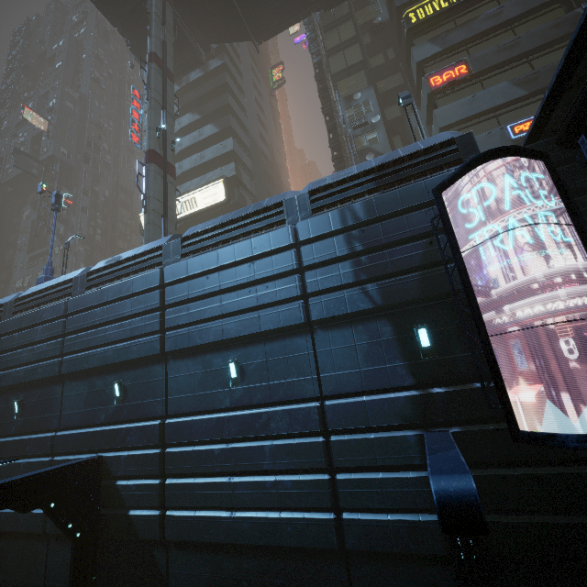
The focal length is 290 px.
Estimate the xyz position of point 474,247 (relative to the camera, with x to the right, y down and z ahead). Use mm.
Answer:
(4540, -1161, 7355)

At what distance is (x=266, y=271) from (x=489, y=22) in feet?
79.1

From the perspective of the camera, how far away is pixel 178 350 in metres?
11.1

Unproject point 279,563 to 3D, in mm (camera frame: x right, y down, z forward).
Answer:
(-398, 7557, 8211)

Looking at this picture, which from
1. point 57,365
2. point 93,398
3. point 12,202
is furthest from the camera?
point 12,202

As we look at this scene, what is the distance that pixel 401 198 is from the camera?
9078 mm

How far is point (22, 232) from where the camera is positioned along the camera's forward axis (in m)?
45.9

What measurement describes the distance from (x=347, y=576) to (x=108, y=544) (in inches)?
340

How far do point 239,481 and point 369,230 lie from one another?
8.69 metres

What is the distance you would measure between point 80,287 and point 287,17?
2934 cm

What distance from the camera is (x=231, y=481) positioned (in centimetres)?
905

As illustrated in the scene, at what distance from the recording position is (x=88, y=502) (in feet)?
34.0

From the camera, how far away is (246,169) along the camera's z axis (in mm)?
31594

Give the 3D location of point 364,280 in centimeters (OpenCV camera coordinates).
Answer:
(217, -41, 896)

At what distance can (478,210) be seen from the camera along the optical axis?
8.16m

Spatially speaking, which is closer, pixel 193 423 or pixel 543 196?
pixel 543 196

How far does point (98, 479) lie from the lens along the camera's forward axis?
1081 cm

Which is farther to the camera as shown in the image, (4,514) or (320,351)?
(4,514)

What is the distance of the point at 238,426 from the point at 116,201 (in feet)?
169

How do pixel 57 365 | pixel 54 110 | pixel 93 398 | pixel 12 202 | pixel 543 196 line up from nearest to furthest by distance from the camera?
pixel 543 196, pixel 93 398, pixel 57 365, pixel 54 110, pixel 12 202

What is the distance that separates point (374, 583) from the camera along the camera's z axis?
23.9 ft

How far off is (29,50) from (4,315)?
72.9m

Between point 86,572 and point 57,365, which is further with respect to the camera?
point 57,365
